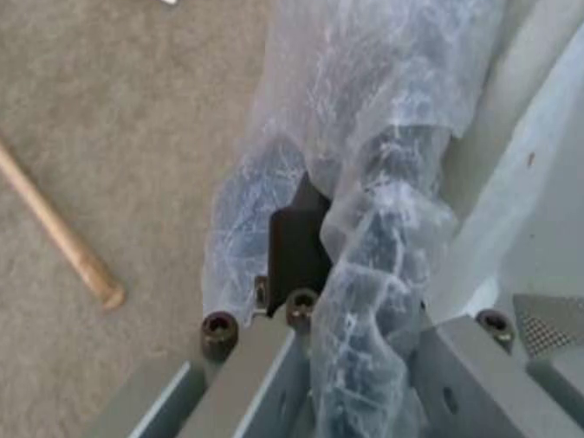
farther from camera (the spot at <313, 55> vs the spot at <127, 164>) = spot at <127, 164>
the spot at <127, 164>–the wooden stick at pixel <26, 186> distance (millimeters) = 91
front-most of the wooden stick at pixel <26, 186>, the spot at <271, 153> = spot at <271, 153>
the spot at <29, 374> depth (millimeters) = 353
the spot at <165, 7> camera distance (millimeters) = 429
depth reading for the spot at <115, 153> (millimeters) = 395
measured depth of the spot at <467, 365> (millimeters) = 84
